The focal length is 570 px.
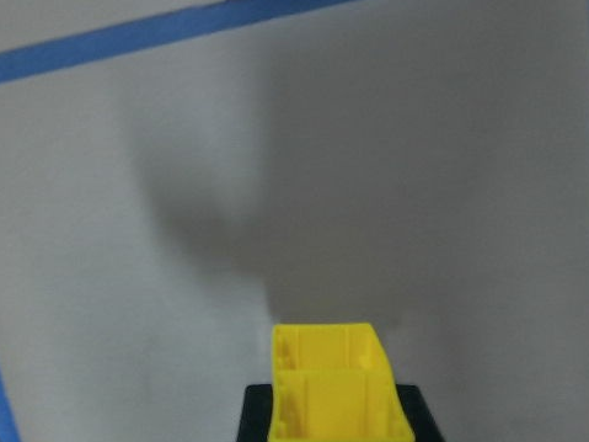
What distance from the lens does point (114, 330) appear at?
0.21m

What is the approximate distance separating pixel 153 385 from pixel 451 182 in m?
0.13

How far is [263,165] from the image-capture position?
0.657 ft

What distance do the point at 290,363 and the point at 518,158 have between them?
0.355ft

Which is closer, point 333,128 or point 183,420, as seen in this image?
point 333,128

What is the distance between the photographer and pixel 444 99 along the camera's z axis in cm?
19.7

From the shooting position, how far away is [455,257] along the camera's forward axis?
0.21 metres

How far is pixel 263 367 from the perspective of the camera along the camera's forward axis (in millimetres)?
215

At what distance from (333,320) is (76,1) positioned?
143 mm

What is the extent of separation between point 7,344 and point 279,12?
0.515ft

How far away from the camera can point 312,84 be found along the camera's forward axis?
195 mm

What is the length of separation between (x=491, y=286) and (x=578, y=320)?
3.6 cm

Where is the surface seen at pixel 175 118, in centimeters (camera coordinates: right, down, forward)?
(-4.2, -3.6, 19.7)

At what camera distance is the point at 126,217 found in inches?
8.03

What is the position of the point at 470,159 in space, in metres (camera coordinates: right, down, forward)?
(0.062, -0.022, 0.200)

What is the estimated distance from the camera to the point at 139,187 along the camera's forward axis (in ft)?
0.66

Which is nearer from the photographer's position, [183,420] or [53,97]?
[53,97]

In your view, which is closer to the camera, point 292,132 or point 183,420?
point 292,132

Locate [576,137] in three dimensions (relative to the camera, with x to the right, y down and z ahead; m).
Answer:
(0.099, -0.030, 0.199)

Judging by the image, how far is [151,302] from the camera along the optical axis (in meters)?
0.21

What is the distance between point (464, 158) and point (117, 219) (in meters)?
0.12
